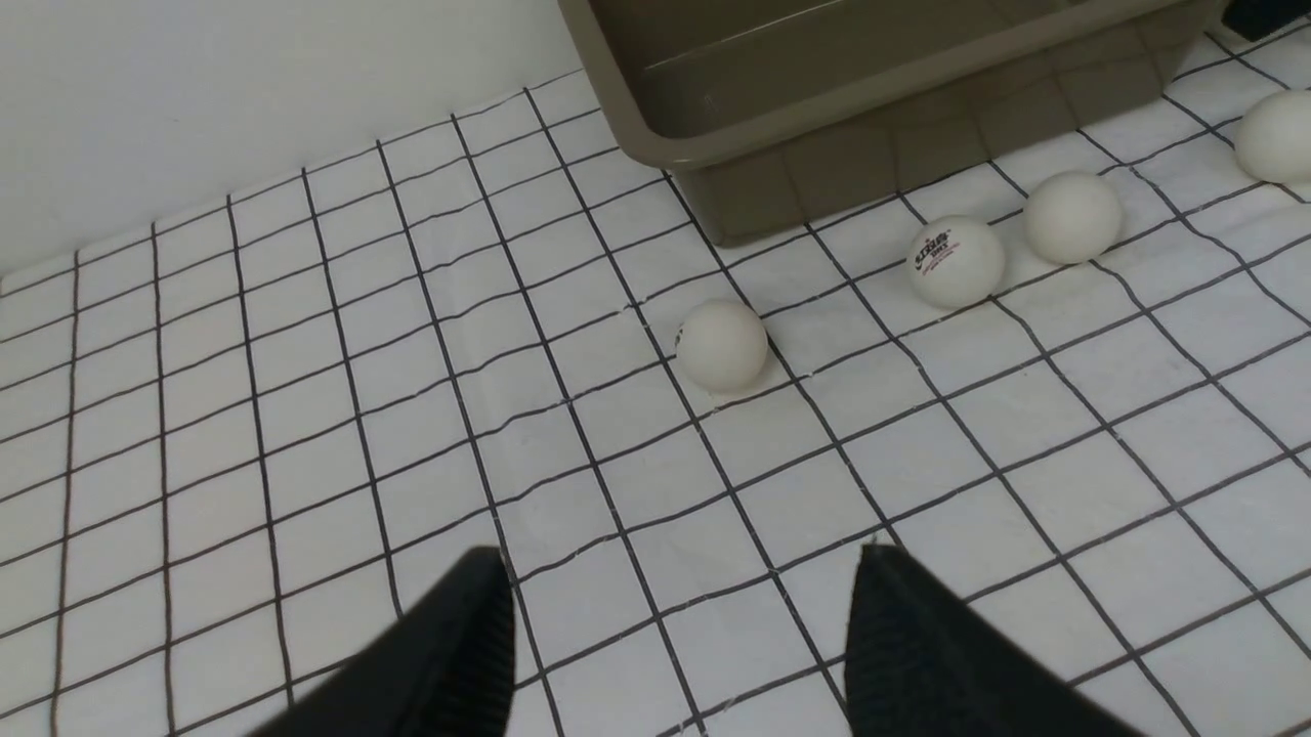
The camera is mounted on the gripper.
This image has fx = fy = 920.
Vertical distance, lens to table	0.332 m
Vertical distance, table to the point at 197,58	0.081 m
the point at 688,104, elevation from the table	0.000 m
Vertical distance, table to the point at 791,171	0.050 m
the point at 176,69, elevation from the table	0.079 m
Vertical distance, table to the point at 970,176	0.000 m
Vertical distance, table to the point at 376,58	0.047 m
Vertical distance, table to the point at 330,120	0.022 m
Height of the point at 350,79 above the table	0.041 m
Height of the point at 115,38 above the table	0.105 m
